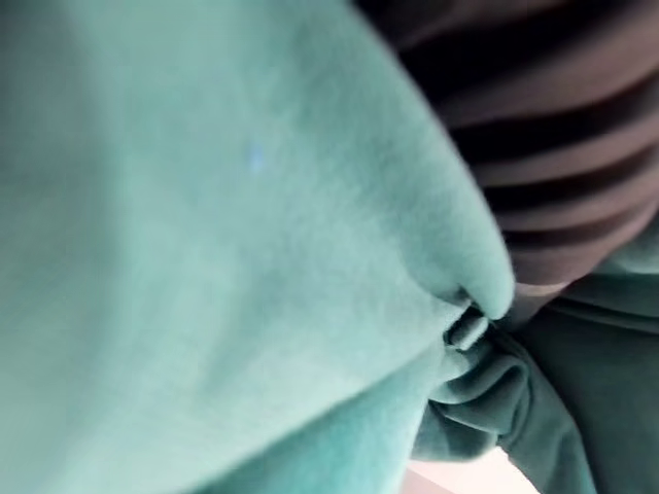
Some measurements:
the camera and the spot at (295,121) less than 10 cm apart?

Yes

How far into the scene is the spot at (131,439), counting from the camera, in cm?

About 4.6 cm

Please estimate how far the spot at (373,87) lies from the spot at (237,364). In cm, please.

About 5.3 cm

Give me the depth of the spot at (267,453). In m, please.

About 0.060 m

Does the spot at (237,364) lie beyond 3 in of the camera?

No

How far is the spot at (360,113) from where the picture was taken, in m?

About 0.053 m

